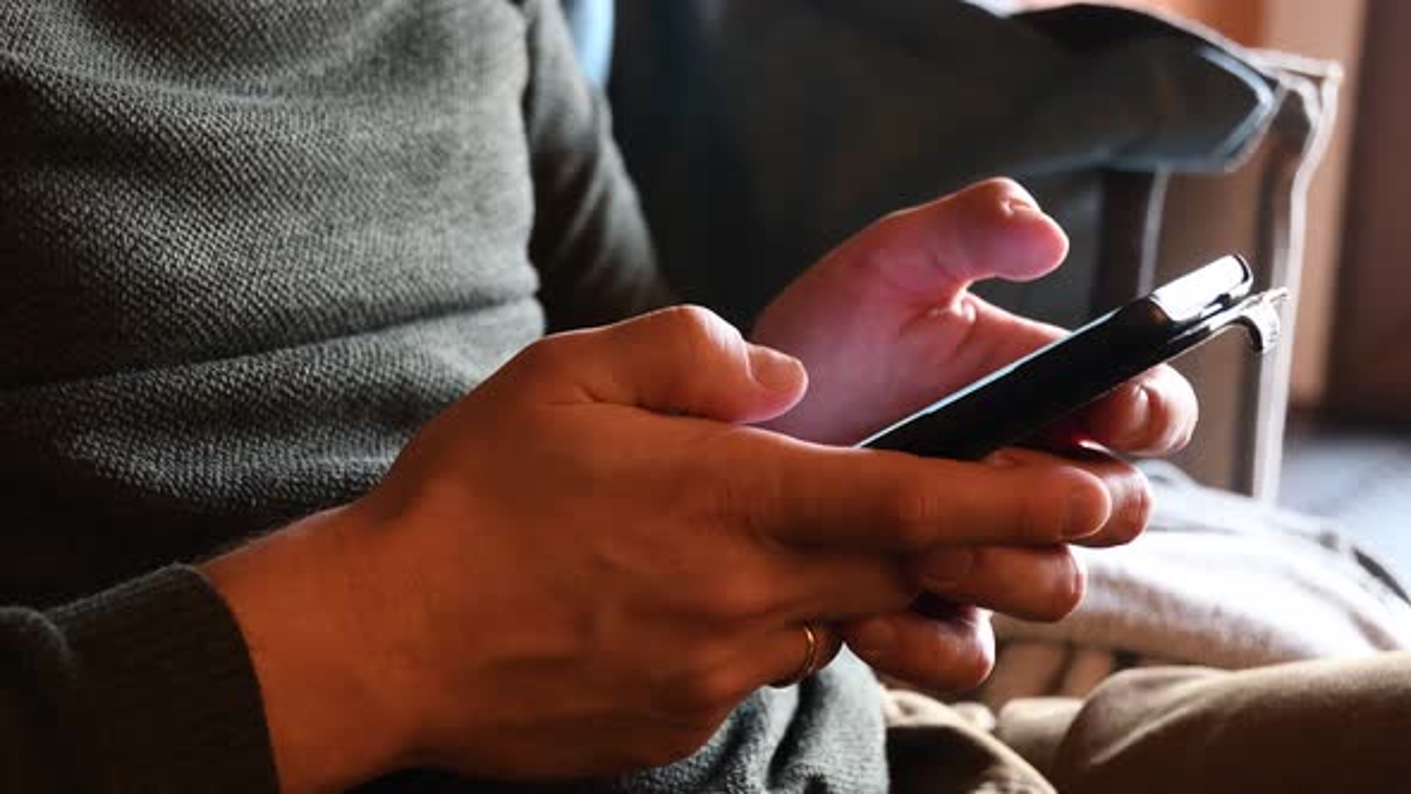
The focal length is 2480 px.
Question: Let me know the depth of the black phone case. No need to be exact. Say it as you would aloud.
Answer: Five hundred eighty-one millimetres.

